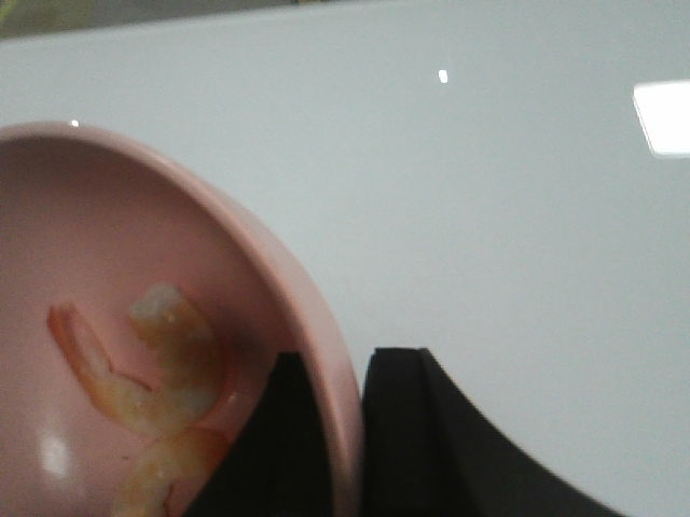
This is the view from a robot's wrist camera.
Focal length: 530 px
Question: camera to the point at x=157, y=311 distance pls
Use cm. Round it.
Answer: 15 centimetres, roughly.

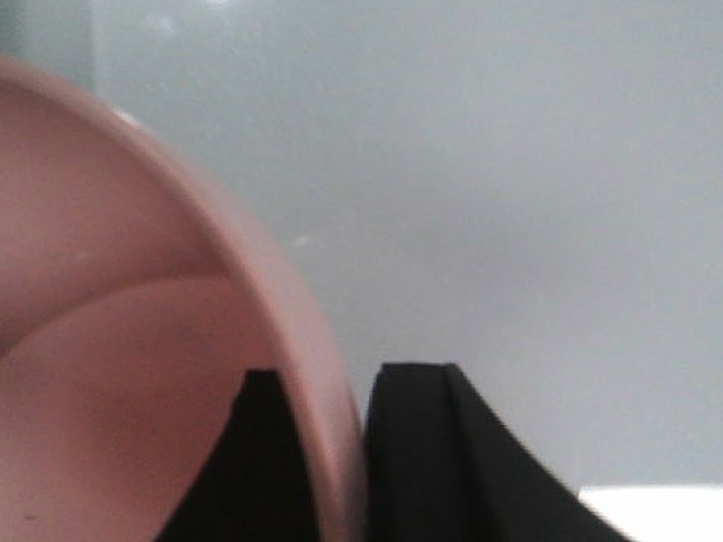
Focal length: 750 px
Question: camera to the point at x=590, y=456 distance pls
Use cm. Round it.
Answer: 23 centimetres, roughly.

